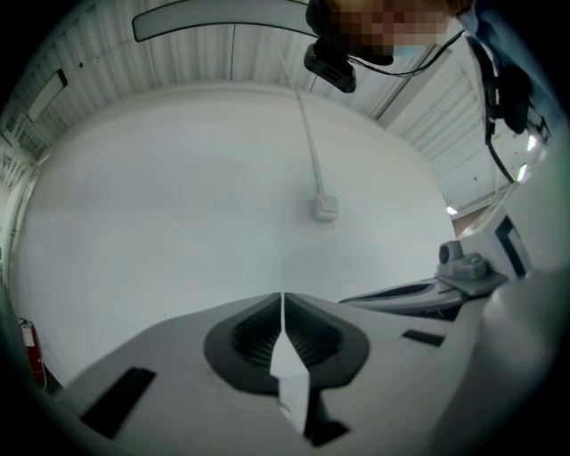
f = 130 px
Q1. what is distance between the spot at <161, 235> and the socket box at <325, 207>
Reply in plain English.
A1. I'd say 55.5 centimeters.

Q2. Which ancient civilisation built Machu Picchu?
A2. The Inca

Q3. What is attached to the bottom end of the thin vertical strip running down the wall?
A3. A small white box

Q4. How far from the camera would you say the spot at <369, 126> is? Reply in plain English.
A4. Roughly 94.3 centimeters.

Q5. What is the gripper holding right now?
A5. Nothing that can be seen

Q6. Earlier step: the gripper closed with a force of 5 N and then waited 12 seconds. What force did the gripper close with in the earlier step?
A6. 5 N

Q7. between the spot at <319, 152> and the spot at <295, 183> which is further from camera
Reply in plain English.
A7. The spot at <319, 152>, it's more distant.

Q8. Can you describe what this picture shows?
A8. A fisheye view past a grey gripper towards a plain white wall, with a corrugated ceiling above and part of a blurred-out person at the top.

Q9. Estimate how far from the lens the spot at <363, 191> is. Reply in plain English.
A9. It's 60.1 centimeters away.

